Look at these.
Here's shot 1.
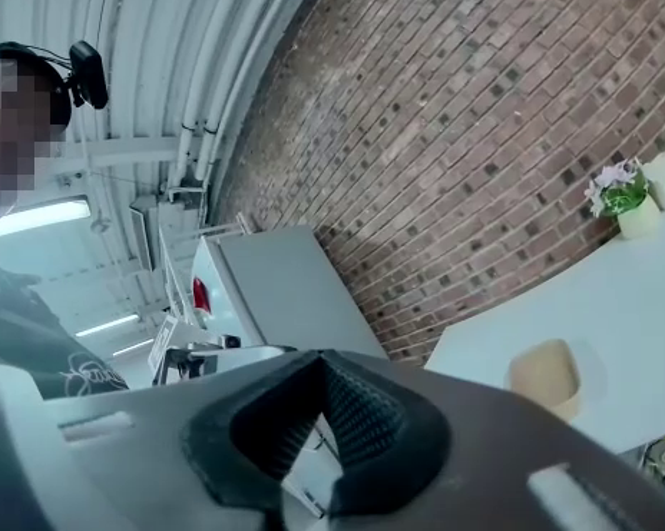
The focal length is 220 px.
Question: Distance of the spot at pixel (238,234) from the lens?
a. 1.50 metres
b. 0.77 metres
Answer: a

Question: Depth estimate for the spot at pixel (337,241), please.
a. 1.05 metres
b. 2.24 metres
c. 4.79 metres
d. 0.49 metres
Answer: a

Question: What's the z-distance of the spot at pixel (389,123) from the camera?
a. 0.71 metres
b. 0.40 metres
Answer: a

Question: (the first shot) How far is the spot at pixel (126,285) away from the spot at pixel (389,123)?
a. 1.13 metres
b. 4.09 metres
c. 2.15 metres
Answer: b

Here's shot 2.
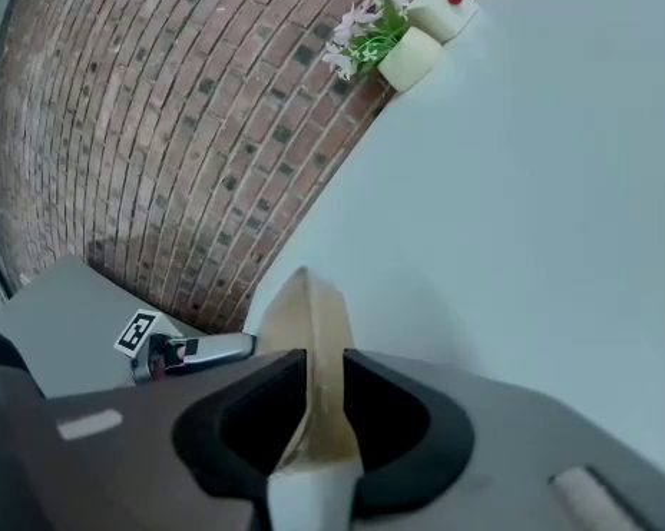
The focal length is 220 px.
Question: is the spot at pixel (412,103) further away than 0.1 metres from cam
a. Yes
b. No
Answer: a

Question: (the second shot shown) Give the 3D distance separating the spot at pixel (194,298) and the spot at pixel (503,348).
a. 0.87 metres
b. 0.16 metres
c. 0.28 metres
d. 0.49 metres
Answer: a

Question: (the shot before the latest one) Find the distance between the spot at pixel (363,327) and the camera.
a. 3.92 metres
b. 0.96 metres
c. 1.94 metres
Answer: b

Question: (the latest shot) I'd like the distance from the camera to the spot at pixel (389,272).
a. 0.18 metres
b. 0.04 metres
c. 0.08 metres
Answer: a

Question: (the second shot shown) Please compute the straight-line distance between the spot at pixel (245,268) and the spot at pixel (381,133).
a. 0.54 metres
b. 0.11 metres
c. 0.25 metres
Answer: a

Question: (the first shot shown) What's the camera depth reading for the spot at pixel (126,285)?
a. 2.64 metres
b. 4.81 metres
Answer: a

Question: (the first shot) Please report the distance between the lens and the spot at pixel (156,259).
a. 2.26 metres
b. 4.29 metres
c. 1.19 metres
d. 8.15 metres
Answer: a

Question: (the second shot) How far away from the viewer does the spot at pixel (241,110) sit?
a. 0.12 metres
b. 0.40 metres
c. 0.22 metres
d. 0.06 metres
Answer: b

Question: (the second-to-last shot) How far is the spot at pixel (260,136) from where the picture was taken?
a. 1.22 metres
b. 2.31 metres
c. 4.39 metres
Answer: a

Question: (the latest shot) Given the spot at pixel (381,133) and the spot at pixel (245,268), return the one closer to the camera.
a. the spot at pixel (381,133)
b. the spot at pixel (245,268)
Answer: a

